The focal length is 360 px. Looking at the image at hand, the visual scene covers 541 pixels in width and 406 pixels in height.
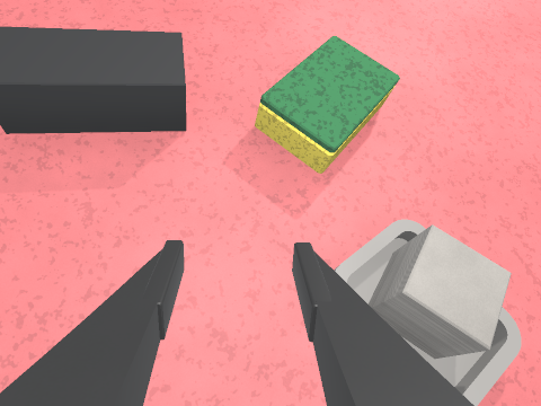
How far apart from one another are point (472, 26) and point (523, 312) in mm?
289

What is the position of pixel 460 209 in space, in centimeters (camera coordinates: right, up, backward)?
(13.3, -0.4, -26.6)

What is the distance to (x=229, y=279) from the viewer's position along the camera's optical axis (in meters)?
0.209

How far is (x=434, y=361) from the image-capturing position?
0.682 ft

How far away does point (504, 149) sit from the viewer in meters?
0.304

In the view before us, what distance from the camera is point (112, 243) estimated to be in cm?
20.6

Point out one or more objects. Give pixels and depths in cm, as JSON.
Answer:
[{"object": "sponge", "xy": [325, 103], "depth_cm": 24.7}, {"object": "box", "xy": [82, 80], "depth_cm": 20.1}, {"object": "block", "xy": [441, 294], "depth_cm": 17.8}]

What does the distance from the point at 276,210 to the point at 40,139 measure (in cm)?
16.1

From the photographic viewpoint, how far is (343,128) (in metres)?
0.239

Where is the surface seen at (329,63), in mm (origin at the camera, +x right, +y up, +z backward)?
(42, 101, -267)

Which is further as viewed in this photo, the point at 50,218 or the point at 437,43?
the point at 437,43

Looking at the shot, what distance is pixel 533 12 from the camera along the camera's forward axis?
415 millimetres

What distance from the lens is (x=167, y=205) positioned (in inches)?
8.79

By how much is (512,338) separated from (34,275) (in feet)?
0.868

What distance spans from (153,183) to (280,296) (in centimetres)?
10.5

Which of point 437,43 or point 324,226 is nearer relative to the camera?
point 324,226

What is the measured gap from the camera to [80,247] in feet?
0.658
